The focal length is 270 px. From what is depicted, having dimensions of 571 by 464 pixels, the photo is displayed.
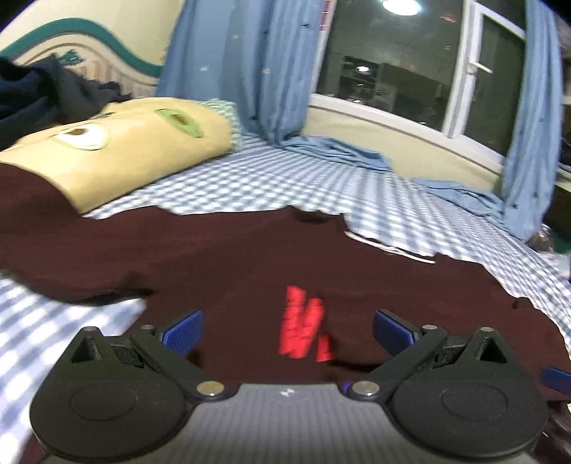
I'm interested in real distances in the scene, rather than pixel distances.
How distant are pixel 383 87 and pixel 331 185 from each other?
91.8 centimetres

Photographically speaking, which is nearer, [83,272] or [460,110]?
[83,272]

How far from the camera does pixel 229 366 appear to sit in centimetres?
18.0

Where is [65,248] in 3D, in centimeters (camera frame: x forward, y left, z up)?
(23.8, 27.3, -0.3)

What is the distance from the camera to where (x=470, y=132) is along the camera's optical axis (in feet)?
3.697

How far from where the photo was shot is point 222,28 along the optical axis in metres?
1.063

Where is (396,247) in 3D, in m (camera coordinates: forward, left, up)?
(0.460, -0.197, -0.002)

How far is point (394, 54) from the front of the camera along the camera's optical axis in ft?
3.615

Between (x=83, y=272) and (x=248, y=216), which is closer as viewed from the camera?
(x=83, y=272)

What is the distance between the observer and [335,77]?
4.070 feet

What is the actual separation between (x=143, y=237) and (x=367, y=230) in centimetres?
39.3

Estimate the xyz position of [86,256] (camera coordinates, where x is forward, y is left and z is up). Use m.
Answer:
(0.241, 0.234, -0.012)

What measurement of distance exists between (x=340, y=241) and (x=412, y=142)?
3.584ft

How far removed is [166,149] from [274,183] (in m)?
0.278

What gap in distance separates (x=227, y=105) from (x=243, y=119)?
1.583 feet

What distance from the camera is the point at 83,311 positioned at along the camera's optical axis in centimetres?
18.9

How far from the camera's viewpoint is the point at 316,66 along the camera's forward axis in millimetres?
1207

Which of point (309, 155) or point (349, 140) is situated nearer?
point (309, 155)

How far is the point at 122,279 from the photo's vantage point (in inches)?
8.53

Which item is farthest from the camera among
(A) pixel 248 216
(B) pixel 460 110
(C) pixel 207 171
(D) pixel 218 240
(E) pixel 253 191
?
(B) pixel 460 110

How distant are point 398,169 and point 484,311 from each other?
3.657 feet

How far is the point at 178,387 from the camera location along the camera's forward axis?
5.7cm

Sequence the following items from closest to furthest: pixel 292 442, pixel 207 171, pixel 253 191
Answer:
pixel 292 442 → pixel 253 191 → pixel 207 171
